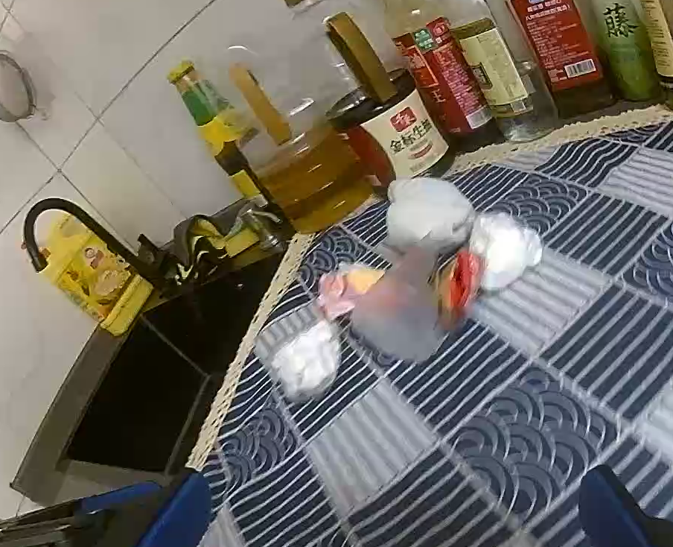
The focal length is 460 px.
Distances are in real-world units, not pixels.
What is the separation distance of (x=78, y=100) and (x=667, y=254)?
0.837m

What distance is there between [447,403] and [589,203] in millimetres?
193

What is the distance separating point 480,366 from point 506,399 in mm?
34

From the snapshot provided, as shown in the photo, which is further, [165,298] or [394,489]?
[165,298]

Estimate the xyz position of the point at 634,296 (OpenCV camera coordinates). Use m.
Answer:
(0.176, 0.008, 0.231)

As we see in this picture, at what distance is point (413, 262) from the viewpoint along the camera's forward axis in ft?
0.954

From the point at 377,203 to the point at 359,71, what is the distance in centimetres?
15.5

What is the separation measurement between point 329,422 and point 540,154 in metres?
0.311

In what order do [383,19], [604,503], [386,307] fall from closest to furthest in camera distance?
[604,503] < [386,307] < [383,19]

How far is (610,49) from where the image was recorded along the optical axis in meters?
0.358

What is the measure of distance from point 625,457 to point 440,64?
0.393 meters

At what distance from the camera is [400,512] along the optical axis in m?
0.222

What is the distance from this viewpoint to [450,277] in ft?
0.879

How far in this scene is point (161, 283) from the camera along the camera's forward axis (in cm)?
77.9

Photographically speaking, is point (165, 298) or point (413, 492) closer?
point (413, 492)

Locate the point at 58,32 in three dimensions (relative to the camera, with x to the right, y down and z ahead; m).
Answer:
(-0.459, -0.410, 0.569)

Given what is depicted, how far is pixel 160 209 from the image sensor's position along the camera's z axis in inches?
31.32

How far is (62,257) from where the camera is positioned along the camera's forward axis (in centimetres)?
71.9

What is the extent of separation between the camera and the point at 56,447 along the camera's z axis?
2.039 feet

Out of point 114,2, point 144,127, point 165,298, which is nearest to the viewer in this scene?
point 114,2

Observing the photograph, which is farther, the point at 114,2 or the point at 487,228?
the point at 114,2

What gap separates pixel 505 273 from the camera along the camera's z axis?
0.287 meters

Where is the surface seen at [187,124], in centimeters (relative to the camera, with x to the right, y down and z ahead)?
(-22.8, -23.2, 65.1)
